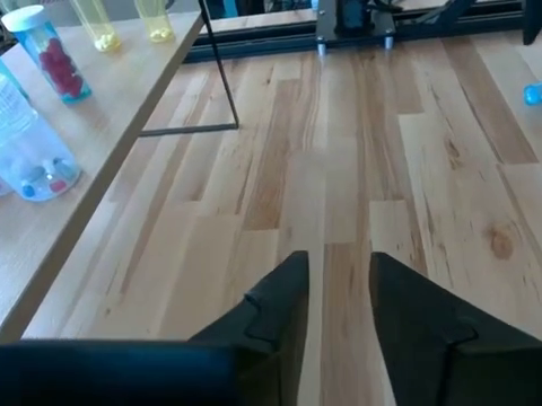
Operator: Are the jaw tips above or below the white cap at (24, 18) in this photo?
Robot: Below.
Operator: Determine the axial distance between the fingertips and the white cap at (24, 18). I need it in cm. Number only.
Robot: 16.8
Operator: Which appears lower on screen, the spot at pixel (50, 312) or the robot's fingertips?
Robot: The spot at pixel (50, 312).
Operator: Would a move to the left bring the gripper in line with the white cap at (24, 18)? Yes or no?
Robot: Yes.
